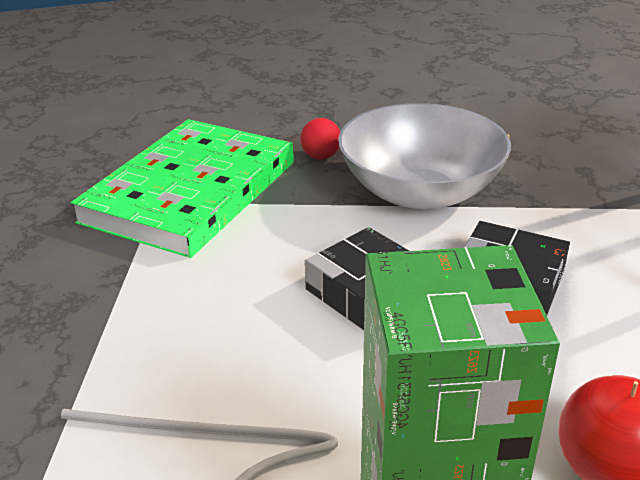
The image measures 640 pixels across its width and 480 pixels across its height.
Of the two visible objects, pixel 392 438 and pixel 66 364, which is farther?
pixel 66 364

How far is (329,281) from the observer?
24.32 inches

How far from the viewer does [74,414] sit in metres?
0.53

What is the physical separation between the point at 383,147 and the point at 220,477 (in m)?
0.42

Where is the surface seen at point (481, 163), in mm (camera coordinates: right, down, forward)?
(159, -75, 777)

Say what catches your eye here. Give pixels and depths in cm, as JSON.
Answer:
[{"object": "bowl", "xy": [424, 153], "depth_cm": 81.5}]

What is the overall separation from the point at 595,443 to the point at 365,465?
0.14 meters

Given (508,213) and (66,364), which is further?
(508,213)

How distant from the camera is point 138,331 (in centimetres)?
61.2

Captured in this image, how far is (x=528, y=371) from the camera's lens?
1.057 feet

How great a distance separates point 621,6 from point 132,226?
88.4 centimetres

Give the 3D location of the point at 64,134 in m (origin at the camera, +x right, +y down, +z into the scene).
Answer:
(-0.287, -0.118, 0.889)

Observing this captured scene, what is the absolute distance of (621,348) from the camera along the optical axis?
588 millimetres

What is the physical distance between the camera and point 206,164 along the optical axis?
0.78 metres

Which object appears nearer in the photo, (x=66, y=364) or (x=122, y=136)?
(x=66, y=364)

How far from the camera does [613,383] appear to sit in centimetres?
46.9

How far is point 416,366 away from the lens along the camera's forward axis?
1.035 ft

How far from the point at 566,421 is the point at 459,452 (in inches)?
6.04
